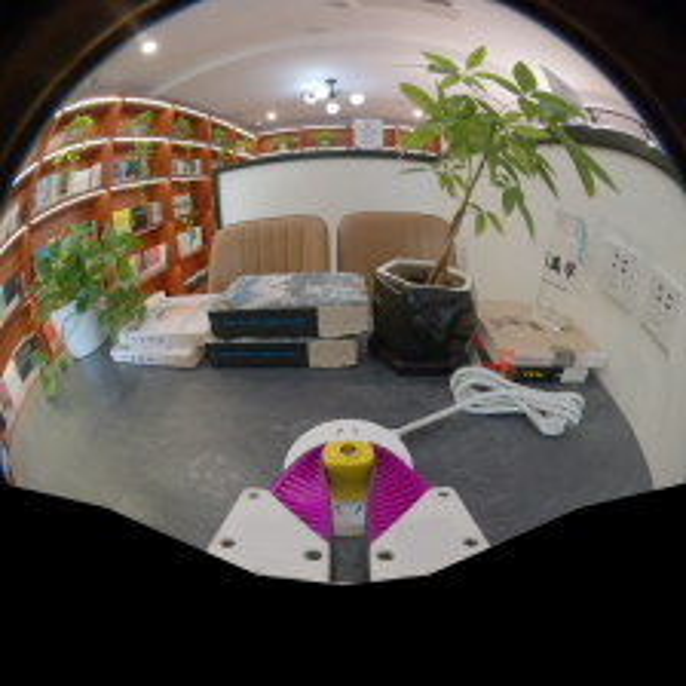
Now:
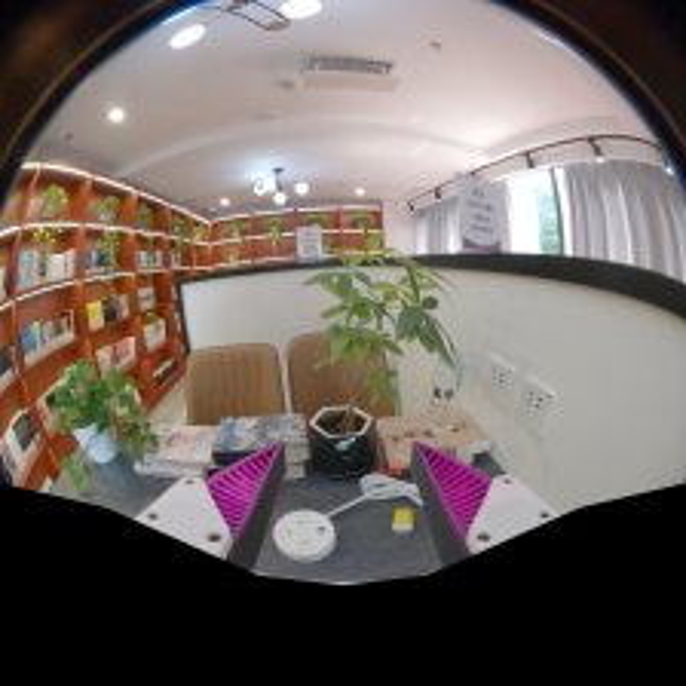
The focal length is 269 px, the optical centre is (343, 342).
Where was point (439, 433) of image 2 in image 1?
[549, 328]
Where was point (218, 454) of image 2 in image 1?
[218, 315]
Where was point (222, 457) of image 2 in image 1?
[223, 322]
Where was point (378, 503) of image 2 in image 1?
[478, 421]
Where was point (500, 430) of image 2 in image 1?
[618, 340]
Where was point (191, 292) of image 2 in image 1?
[228, 181]
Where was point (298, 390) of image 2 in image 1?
hidden
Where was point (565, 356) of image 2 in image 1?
out of view
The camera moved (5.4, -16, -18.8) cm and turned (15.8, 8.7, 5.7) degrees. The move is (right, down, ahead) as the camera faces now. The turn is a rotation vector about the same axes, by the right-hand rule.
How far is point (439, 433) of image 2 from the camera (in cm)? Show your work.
Same point in image 1: (549, 328)
Lens distortion: too large to triangulate
Estimated depth ≈ 55.9 cm
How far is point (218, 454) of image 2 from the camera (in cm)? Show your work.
Same point in image 1: (218, 315)
Lens distortion: too large to triangulate
Estimated depth ≈ 46.6 cm
